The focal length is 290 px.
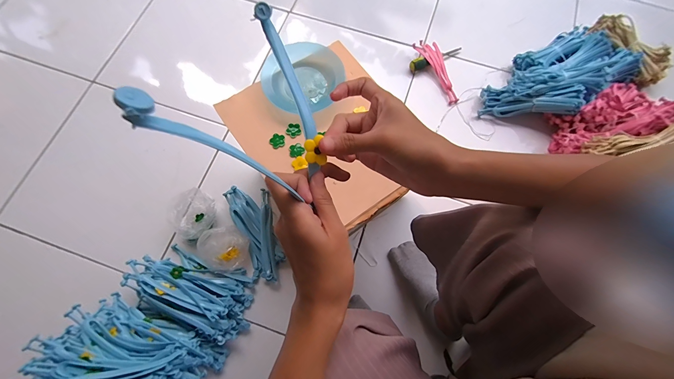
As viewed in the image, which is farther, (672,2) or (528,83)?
(672,2)

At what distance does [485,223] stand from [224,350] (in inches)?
21.05

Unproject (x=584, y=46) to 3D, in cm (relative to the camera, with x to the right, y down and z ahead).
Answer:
(61.1, -35.3, 70.5)

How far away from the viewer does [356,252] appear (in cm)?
63.1

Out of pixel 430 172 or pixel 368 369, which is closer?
pixel 430 172

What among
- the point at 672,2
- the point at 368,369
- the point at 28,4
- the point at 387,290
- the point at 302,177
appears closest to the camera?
the point at 302,177

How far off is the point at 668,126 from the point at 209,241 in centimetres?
91.1

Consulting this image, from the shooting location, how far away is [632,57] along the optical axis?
693 millimetres

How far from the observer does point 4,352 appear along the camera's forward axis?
1.976ft

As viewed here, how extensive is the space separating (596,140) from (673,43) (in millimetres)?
642

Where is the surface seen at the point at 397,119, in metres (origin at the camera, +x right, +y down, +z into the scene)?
(0.049, -0.056, 0.231)

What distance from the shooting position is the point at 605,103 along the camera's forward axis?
24.64 inches

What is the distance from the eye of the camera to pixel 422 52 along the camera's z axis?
749 mm

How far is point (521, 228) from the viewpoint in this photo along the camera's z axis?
10.54 inches

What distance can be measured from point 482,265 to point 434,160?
147 millimetres

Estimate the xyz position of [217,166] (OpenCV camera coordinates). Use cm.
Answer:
(-28.1, -5.3, 67.0)

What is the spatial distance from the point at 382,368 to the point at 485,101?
2.229 feet

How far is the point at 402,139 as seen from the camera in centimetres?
21.9

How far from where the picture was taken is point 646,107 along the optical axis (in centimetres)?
62.5

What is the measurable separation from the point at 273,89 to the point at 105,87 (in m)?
0.601

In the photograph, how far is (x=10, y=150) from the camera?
90.6 centimetres

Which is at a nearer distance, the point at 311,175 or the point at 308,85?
the point at 311,175

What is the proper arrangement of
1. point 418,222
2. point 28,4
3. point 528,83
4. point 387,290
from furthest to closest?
point 28,4 > point 528,83 > point 387,290 > point 418,222
